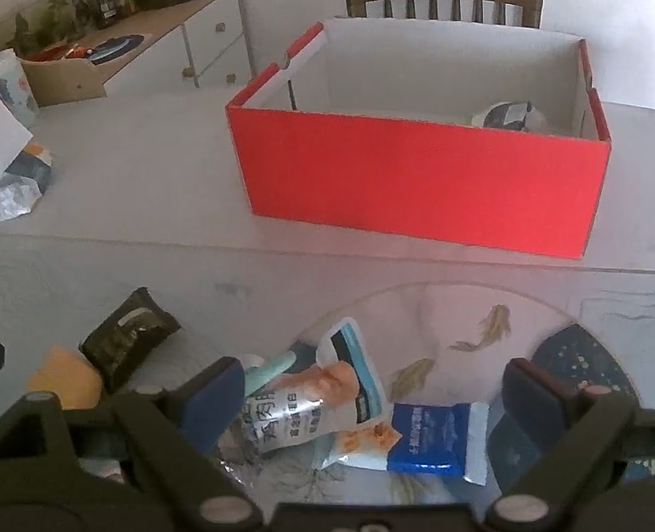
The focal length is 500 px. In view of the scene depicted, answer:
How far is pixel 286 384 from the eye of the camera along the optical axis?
271 mm

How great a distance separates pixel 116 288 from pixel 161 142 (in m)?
0.213

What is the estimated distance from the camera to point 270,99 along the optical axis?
0.388 metres

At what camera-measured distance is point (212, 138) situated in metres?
0.503

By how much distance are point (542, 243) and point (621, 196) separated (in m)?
0.117

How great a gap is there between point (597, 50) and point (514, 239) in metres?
0.902

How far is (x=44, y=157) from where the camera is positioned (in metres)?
0.501

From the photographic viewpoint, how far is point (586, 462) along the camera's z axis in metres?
0.060

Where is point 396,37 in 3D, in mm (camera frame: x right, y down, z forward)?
(66, -232, 467)

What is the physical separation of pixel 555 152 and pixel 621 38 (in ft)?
3.037

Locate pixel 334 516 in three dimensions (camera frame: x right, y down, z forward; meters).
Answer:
(0.000, 0.030, 0.055)

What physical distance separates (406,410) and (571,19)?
1.031 meters

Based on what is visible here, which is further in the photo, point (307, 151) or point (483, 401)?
point (307, 151)

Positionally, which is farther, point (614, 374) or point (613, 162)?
point (613, 162)

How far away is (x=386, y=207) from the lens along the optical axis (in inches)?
13.70

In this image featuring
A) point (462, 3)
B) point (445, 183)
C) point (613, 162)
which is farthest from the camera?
point (462, 3)

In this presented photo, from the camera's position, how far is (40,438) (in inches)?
2.88

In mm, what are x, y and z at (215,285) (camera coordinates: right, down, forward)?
(-80, 14, 353)

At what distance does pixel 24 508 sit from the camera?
50 millimetres

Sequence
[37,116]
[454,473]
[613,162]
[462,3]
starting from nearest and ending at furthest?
[454,473]
[613,162]
[37,116]
[462,3]

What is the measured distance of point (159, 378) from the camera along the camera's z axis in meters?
0.300

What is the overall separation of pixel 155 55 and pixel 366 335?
709mm

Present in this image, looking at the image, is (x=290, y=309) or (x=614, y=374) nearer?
(x=614, y=374)
